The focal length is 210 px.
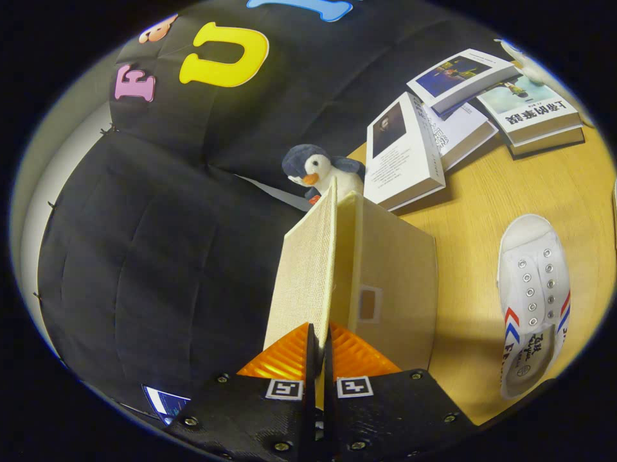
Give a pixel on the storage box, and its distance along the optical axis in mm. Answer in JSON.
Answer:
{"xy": [396, 289], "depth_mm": 203}

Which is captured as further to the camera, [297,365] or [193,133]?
[193,133]

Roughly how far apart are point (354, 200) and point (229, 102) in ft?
2.497

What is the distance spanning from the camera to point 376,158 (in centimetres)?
40.1

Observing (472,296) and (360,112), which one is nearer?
(472,296)

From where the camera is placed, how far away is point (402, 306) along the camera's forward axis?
200 millimetres

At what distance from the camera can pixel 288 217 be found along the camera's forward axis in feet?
3.866

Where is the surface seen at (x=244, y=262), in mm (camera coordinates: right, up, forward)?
(-319, -175, 1005)

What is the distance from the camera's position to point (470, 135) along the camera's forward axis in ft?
0.659

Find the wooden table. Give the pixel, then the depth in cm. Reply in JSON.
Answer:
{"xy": [478, 211], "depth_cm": 23.4}

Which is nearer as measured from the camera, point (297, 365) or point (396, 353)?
point (297, 365)

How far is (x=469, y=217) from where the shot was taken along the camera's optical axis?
0.807ft

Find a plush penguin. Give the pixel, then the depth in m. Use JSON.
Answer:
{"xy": [318, 172], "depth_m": 0.434}

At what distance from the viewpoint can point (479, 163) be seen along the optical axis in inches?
9.52

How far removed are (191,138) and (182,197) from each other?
35.2 centimetres

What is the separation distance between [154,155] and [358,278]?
4.199 ft

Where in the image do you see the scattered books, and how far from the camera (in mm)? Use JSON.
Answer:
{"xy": [447, 121], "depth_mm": 248}

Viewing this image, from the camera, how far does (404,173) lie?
0.291 meters

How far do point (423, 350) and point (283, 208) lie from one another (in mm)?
1069

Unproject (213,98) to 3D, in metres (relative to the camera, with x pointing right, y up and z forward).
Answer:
(-0.377, 0.598, 0.604)

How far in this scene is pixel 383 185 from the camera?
0.346 meters
